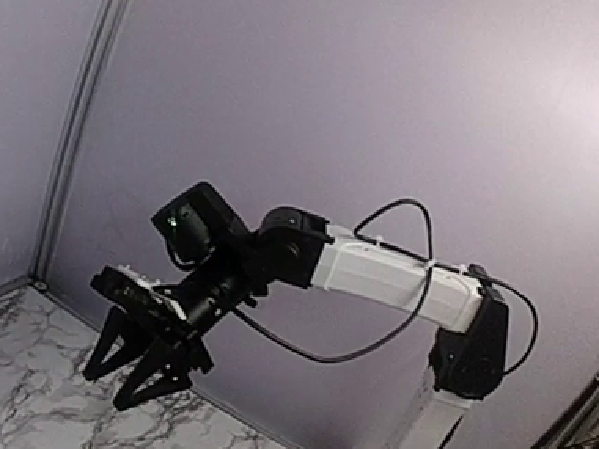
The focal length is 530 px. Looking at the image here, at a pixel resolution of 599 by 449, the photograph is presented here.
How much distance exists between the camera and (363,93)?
2.555 feet

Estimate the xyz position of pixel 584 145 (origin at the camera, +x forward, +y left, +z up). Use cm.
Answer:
(70.0, -41.8, 11.9)

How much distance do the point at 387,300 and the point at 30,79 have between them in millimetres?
649

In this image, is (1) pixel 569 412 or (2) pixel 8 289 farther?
(2) pixel 8 289

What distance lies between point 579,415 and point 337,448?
17.31 inches

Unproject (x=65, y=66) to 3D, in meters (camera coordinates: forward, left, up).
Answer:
(0.827, 0.397, 0.279)

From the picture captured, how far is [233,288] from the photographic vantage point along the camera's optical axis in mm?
536

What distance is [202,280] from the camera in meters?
0.531

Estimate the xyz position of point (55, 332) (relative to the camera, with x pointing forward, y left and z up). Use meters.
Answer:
(0.863, 0.433, -0.190)

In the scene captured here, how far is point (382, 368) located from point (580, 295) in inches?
13.71

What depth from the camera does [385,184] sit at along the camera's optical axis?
79.8cm

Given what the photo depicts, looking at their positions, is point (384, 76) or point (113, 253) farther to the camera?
point (113, 253)

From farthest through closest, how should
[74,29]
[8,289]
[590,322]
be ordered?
[8,289] → [74,29] → [590,322]

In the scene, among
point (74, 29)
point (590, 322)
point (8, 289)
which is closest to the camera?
point (590, 322)

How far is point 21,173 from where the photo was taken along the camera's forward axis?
842 millimetres

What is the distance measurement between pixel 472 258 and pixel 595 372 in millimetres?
290

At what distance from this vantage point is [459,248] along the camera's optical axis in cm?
78.5

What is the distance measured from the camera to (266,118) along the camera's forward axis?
82.9 cm

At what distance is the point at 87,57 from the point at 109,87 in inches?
2.72

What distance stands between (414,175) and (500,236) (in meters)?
0.160

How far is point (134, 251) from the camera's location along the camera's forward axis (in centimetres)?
95.1

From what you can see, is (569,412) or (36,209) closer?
(569,412)

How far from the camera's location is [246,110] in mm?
836
